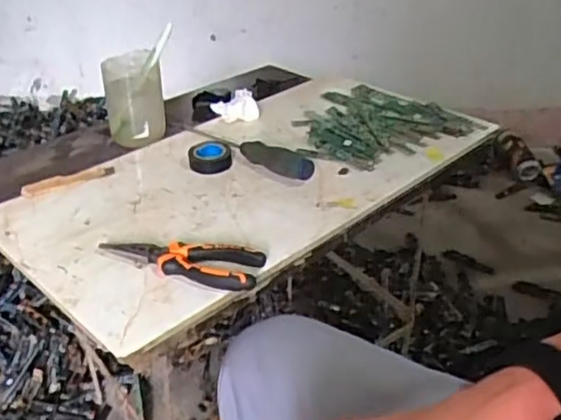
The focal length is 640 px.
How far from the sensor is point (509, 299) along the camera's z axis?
116.4cm

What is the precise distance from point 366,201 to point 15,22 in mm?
1218

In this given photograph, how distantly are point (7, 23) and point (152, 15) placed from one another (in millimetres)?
369

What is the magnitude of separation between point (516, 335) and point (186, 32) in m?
0.95

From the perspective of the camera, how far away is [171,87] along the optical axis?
5.200 ft

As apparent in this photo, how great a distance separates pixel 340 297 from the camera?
3.865 feet

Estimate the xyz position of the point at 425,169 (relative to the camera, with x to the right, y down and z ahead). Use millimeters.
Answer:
(164, -46, 734)

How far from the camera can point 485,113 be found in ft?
4.75

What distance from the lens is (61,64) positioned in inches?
63.19

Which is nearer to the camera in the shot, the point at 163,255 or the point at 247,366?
the point at 247,366

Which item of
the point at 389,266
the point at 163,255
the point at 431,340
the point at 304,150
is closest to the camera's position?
the point at 163,255

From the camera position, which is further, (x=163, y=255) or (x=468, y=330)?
(x=468, y=330)

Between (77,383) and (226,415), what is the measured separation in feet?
1.89

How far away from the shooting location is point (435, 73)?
4.642ft

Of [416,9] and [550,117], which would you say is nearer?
[416,9]

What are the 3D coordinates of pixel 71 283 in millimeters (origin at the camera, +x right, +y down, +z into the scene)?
(-192, 67, 581)

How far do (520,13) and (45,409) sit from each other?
1.11 m

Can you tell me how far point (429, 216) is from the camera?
1.34 m

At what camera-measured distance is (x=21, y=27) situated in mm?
1547

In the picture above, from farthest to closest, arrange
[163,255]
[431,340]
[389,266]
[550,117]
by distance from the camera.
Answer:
[550,117]
[389,266]
[431,340]
[163,255]

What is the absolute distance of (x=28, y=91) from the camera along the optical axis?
1639 millimetres

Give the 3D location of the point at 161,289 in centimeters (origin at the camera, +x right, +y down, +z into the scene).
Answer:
(-10.7, 7.2, 57.4)

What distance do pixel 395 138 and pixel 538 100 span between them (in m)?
0.77
